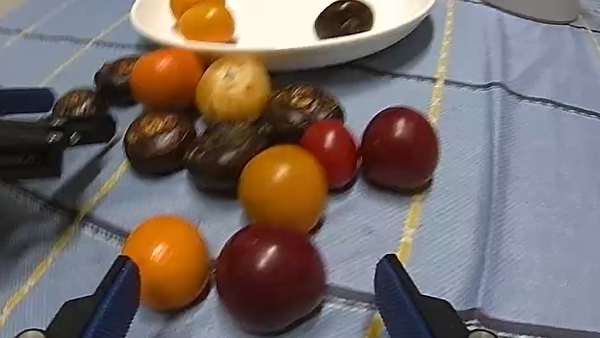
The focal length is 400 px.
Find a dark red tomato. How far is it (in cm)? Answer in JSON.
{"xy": [271, 277], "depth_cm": 12.4}
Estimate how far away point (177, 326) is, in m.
0.147
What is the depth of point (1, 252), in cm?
18.3
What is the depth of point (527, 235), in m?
0.151
